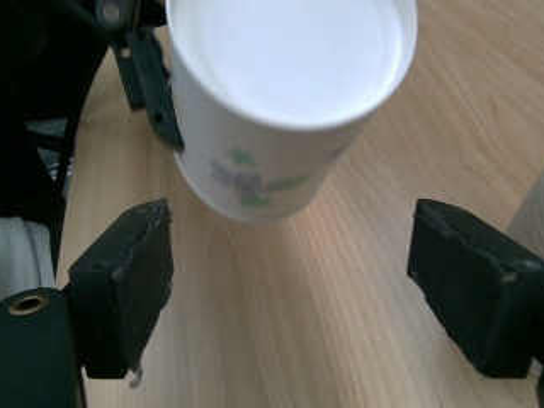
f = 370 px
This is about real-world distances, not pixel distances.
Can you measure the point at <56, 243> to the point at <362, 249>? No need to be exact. 28 cm
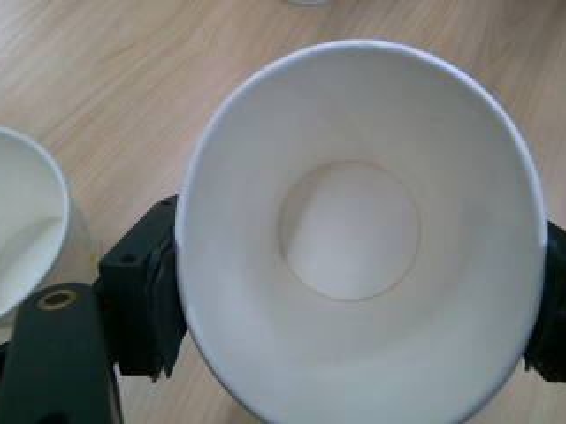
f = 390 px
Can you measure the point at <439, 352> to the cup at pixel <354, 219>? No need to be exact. 5 cm
